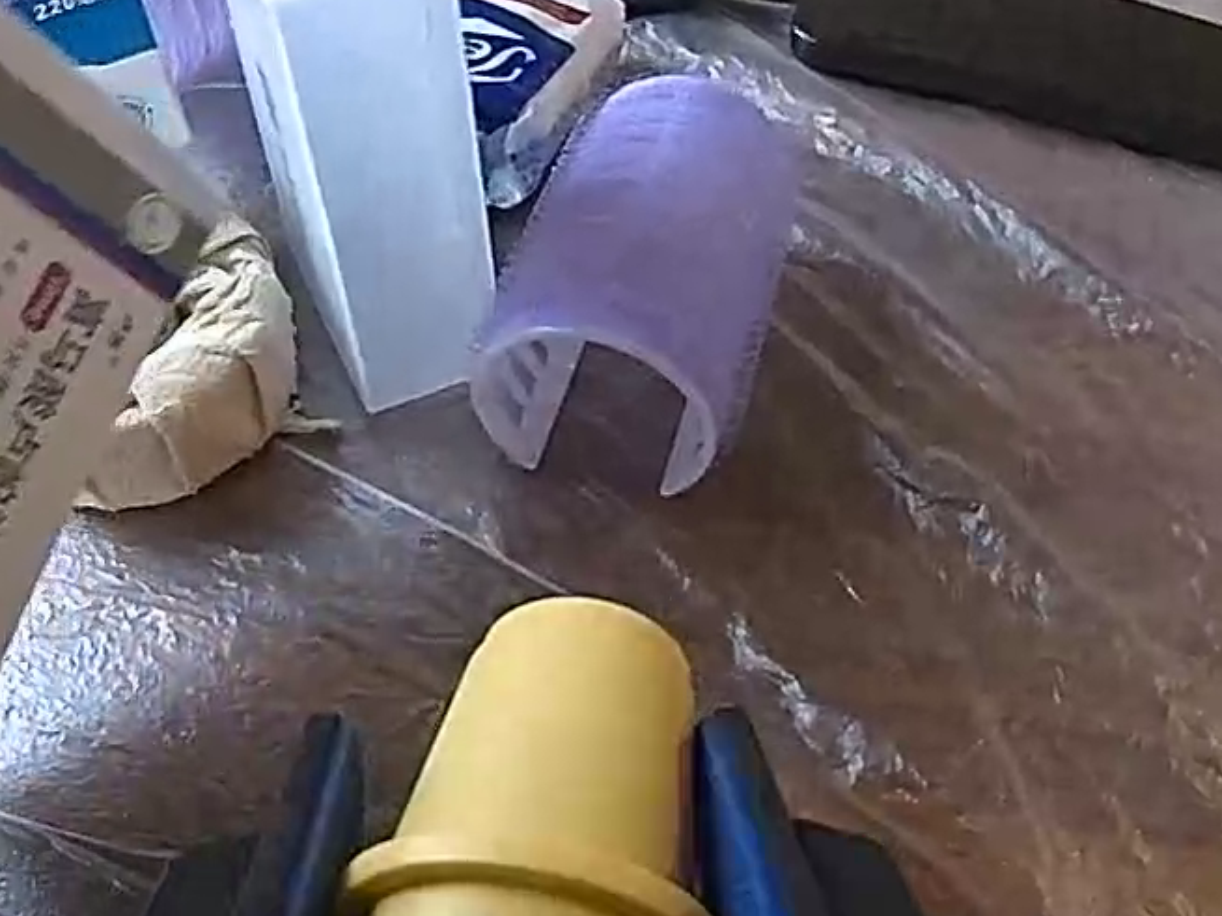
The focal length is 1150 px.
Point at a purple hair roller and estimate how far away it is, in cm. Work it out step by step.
Location: (663, 219)
Edge pixels: (517, 247), (769, 315)
Size in pixels = sqrt((769 - 517)**2 + (315 - 247)**2) = 261 px
Real size ~ 4.0 cm
Distance from the camera = focal length * real size / size in pixels = 1150 * 4.0 / 261 = 17.6 cm
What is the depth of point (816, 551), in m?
0.169
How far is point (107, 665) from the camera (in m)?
0.162
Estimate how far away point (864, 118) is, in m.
0.238
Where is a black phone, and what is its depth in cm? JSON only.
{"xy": [902, 17], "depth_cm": 25.5}
